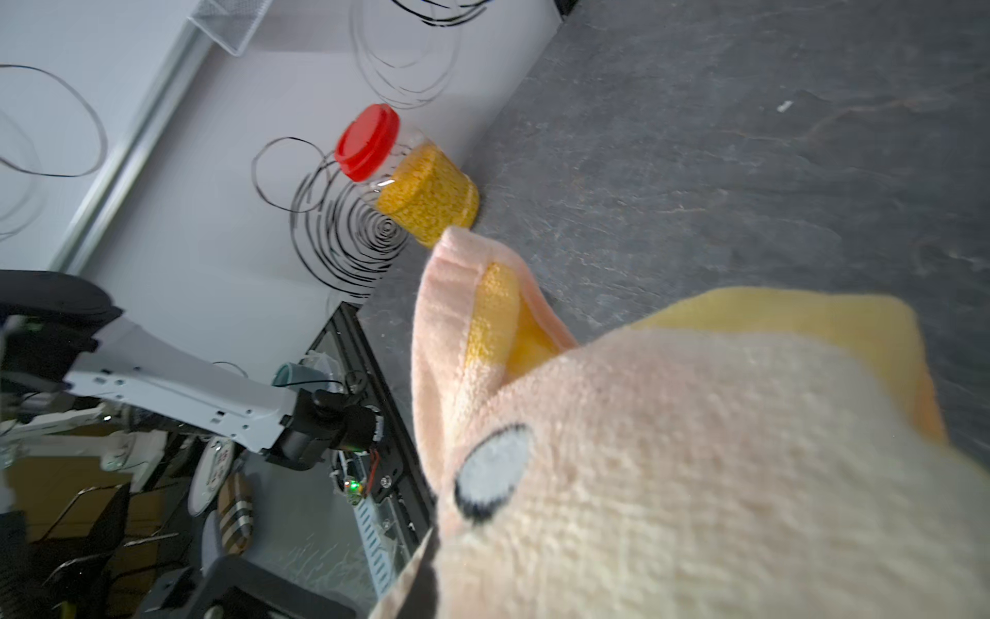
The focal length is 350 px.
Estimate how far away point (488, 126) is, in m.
0.729
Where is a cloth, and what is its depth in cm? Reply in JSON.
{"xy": [716, 462], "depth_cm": 4.6}
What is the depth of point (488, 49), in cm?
65.9
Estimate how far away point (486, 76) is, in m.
0.680
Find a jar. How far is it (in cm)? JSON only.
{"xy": [400, 168], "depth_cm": 49.5}
